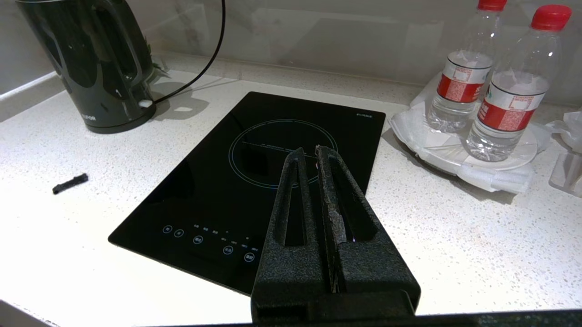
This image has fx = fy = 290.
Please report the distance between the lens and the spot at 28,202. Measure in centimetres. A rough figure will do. 46 centimetres
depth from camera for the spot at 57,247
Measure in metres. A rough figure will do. 0.40 metres
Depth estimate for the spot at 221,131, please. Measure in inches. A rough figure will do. 23 inches
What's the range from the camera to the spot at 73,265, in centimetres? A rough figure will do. 37 centimetres
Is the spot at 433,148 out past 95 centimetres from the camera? no
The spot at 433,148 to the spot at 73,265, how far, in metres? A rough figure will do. 0.54 metres
